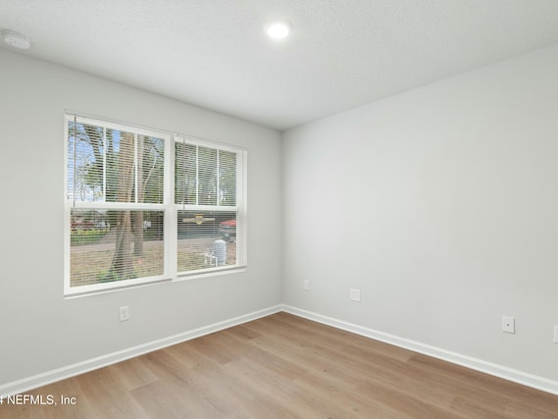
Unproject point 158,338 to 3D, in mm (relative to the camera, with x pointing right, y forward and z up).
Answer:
(-1200, 2966, -1278)

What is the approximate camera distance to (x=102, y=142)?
107 inches

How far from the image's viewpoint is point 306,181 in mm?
3966

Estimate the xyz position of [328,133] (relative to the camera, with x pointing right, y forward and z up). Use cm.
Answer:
(62, 371, 95)

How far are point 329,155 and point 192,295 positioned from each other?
2.30m

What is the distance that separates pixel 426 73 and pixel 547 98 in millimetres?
907

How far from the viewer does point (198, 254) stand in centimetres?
342

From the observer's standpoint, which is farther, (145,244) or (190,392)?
(145,244)

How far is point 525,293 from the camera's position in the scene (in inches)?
90.6

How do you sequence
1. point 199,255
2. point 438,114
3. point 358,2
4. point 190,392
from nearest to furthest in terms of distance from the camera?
1. point 358,2
2. point 190,392
3. point 438,114
4. point 199,255

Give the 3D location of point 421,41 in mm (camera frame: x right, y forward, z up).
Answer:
(1039, 2158, 1226)

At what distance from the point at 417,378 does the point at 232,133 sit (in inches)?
124

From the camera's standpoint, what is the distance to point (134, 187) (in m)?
2.89

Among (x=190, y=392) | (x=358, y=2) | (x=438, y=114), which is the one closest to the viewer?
(x=358, y=2)

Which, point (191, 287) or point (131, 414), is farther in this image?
point (191, 287)

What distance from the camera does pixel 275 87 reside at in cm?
290

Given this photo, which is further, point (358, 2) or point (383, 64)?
point (383, 64)

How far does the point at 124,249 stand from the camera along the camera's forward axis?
2.84 metres

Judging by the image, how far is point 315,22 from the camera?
6.38 ft

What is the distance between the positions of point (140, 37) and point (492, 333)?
11.7ft

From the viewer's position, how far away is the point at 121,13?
186cm

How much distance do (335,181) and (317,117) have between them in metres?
0.85

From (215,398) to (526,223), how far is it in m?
2.71
